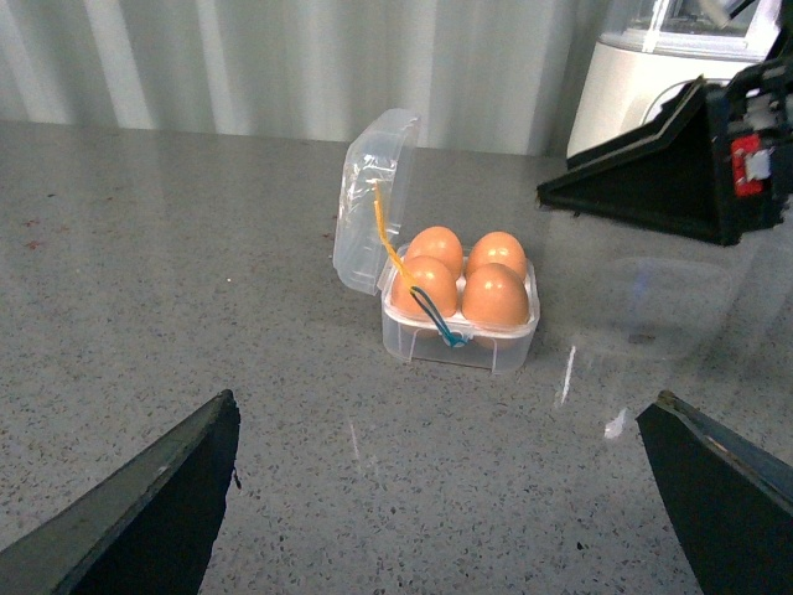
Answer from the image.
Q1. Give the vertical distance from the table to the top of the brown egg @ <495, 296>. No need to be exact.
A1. about 6 cm

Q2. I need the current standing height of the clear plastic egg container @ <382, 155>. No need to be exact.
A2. about 14 cm

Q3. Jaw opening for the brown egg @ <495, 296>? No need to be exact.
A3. about 4 cm

